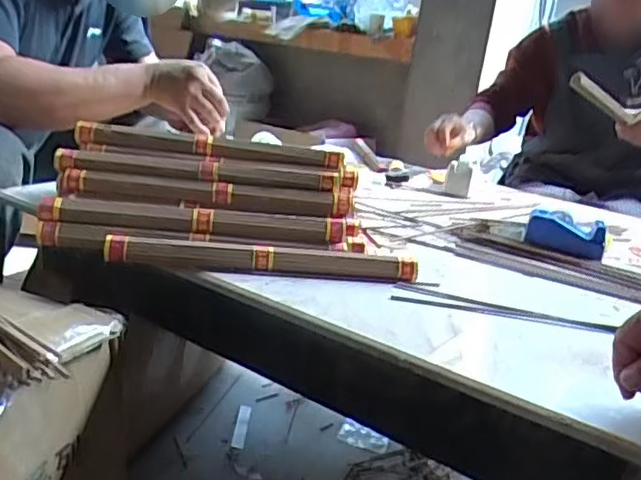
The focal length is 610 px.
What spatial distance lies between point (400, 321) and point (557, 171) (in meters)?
0.943

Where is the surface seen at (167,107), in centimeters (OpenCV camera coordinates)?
(-24.7, -21.5, 99.3)

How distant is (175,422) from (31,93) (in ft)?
1.920

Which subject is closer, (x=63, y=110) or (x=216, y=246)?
(x=216, y=246)

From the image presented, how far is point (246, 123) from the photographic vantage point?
266.6 centimetres

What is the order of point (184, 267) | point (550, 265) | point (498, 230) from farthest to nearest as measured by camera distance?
point (498, 230)
point (550, 265)
point (184, 267)

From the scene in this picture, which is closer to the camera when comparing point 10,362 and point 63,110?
point 10,362

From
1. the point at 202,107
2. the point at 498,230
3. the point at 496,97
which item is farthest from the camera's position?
the point at 496,97

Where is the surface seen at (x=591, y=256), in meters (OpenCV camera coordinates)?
(0.345, 0.021, 0.779)

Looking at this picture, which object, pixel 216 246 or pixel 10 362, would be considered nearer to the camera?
pixel 10 362

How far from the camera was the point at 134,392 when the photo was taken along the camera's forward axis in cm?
98.3

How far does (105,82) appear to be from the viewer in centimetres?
93.5

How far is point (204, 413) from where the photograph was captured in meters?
1.105

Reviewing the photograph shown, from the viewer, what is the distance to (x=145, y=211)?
64.7 cm

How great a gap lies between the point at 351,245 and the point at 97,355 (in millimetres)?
277

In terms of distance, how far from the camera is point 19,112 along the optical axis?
0.937 meters

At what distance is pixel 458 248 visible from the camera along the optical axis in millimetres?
777

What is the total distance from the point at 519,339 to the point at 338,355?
167 millimetres

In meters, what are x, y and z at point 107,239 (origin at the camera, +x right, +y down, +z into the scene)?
(-0.208, -0.001, 0.601)

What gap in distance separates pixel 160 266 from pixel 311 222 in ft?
0.542

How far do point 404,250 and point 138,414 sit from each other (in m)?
0.556

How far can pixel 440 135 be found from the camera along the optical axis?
118.2 cm

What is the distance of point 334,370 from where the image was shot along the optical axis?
22.27 inches
